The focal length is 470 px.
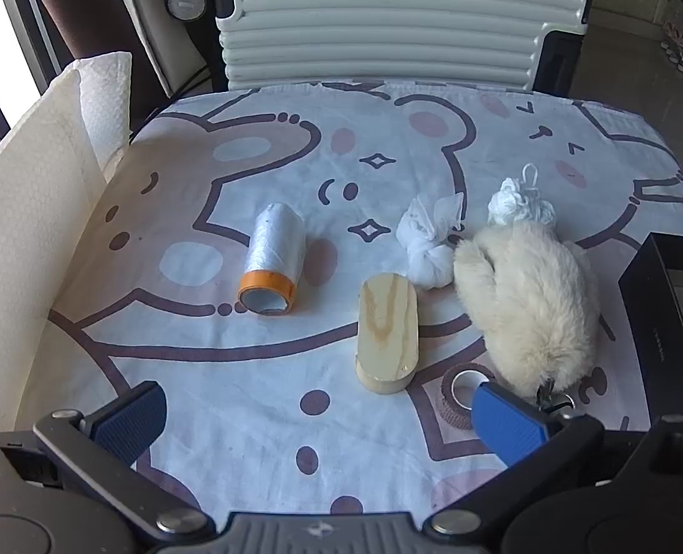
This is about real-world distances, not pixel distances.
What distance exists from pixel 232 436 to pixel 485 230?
0.254 meters

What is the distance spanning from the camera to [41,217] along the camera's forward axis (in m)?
0.359

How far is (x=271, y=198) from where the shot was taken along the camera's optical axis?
1.487 feet

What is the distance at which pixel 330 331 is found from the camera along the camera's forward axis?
362mm

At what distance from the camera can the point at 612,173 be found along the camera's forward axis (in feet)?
1.567

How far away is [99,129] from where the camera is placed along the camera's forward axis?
476mm

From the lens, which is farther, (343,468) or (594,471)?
(343,468)

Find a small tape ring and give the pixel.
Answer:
(464,387)

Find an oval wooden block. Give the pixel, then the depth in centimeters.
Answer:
(387, 331), 33.4 centimeters

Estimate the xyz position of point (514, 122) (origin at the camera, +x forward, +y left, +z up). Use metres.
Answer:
(0.526, -0.216, 0.190)

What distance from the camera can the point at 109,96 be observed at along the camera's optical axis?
455 mm

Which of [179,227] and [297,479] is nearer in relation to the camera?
[297,479]

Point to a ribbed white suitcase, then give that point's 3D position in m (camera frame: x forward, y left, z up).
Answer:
[401,11], at (0.494, -0.076, 0.321)

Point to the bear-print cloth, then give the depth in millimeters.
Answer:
[383, 148], 496 millimeters

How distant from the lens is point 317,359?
0.347 metres

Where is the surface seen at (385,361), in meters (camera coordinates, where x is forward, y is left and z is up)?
(0.320, -0.031, -0.059)

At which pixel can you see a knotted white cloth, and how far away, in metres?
(429,238), 0.374 metres

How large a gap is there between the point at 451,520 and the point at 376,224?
37.6cm

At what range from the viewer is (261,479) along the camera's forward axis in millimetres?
293

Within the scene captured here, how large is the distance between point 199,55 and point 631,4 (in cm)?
139.3

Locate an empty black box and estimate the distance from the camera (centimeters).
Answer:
(657, 347), 30.7 centimeters

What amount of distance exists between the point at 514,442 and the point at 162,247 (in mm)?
385
